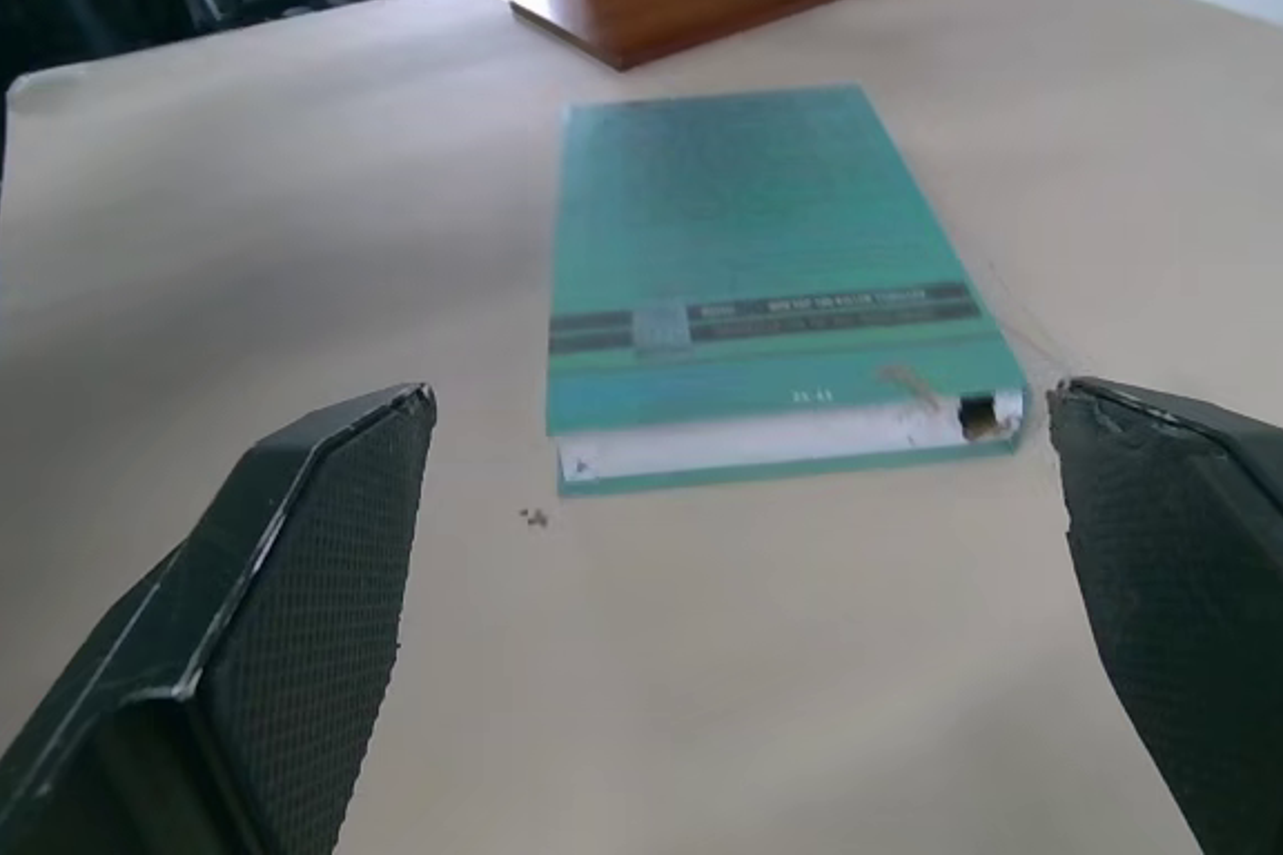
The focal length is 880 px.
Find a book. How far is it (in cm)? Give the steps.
Location: (767, 308)
Opposite edges: (553, 303), (961, 266)
Size in the image = √((961 - 553)² + (303 - 266)²) = 410 px
Real size ≈ 16.8 cm
Depth = focal length × real size / size in the image = 880 × 16.8 / 410 = 36.1 cm
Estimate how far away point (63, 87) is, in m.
0.631
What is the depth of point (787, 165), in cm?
43.5
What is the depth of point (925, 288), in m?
0.354
